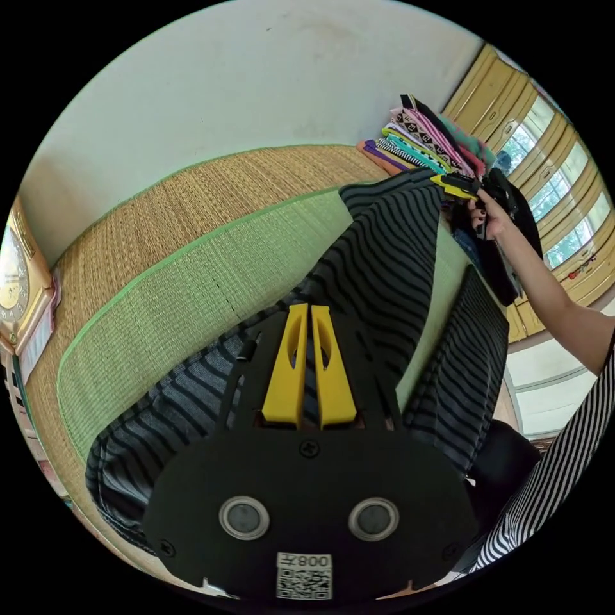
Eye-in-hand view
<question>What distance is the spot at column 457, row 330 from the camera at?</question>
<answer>approximately 11.3 inches</answer>
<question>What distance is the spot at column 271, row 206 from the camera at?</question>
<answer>approximately 11.6 inches</answer>
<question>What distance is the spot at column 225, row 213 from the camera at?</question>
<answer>approximately 10.5 inches</answer>
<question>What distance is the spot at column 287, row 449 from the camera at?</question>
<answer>approximately 1.8 inches</answer>
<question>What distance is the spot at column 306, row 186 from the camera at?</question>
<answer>approximately 13.5 inches</answer>
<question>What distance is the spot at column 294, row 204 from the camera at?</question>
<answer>approximately 12.2 inches</answer>
